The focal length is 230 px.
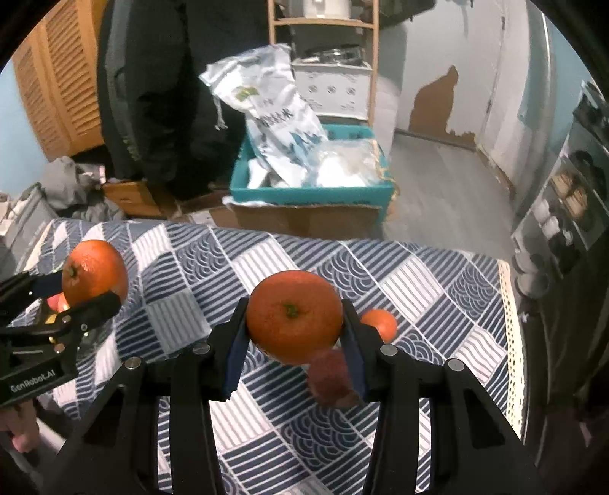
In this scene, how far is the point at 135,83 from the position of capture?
1.149 feet

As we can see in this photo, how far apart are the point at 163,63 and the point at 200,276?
48.4cm

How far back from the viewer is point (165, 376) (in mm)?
65

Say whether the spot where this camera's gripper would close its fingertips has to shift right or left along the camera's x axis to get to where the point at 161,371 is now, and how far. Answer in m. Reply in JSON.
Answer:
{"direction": "left", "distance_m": 0.049}

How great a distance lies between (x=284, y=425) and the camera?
0.687 ft

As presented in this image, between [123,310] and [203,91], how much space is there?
1.665 feet

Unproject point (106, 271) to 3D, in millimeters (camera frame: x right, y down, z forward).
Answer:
(-130, 17, 123)

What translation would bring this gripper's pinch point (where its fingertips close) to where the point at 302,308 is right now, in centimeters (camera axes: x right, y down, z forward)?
(0.2, -1.1, -3.5)

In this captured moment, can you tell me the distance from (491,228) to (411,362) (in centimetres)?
117.3

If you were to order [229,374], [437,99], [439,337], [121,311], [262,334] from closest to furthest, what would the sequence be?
1. [229,374]
2. [262,334]
3. [439,337]
4. [121,311]
5. [437,99]

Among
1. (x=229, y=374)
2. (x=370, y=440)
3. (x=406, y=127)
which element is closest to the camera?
(x=229, y=374)

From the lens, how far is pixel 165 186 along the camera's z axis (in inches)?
33.03

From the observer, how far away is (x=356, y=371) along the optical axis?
0.07 meters

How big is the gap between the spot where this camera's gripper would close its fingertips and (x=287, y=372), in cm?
16.8

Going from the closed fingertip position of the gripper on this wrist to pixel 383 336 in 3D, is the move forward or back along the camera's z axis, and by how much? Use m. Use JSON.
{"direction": "forward", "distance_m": 0.108}

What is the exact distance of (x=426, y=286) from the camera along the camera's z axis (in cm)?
29.0

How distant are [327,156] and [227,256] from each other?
305 millimetres

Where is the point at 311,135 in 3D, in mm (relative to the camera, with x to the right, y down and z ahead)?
(43, -275, 540)

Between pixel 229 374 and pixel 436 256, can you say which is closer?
pixel 229 374

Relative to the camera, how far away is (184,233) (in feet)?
1.17

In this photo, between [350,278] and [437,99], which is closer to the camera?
[350,278]

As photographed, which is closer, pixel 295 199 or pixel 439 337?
pixel 439 337

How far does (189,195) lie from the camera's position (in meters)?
0.81

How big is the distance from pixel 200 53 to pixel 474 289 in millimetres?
713

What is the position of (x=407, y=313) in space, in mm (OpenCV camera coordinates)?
(150, 90, 280)

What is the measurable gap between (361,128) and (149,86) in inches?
22.27

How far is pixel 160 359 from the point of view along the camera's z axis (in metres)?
0.25
